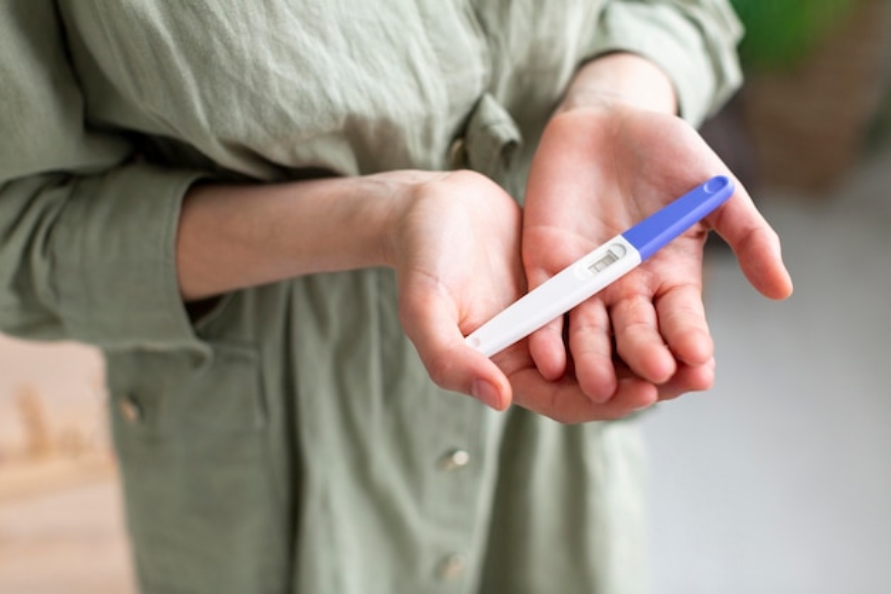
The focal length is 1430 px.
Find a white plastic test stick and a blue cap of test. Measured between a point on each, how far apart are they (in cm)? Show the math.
White plastic test stick: pixel (599, 269), depth ~ 63.4 cm
Blue cap of test: pixel (678, 215), depth ~ 64.1 cm
Gap in the image plane ~ 4.3 cm
Depth gap = 64.1 - 63.4 = 0.7 cm
Total distance = sqrt(gap in the image plane**2 + depth gap**2) = sqrt(4.3**2 + 0.7**2) = 4.4 cm
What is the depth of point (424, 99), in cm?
65.7
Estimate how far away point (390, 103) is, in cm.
64.2
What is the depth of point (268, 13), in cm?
61.0
